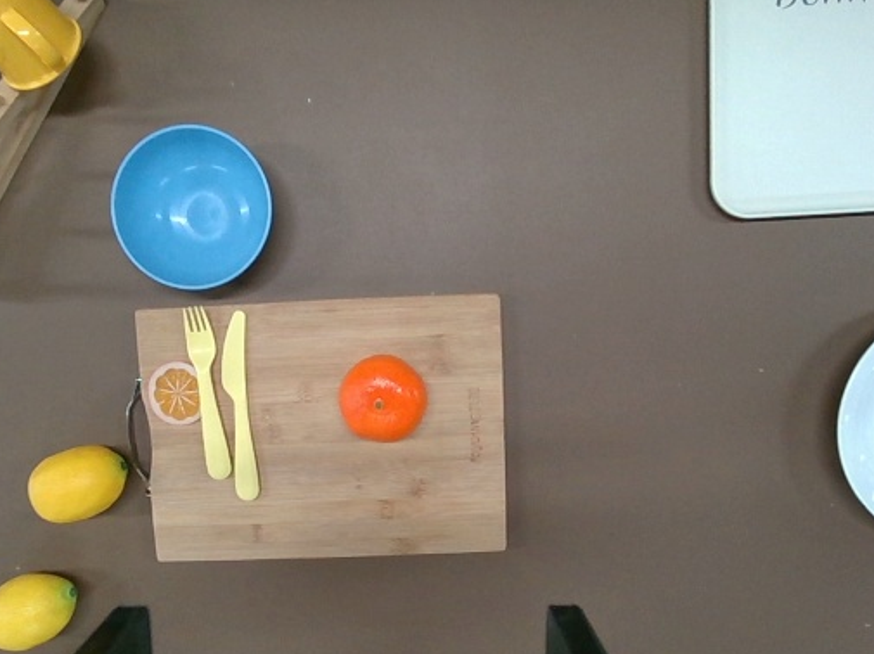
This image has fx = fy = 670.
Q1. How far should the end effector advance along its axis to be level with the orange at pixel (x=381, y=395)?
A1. roughly 39.0 cm

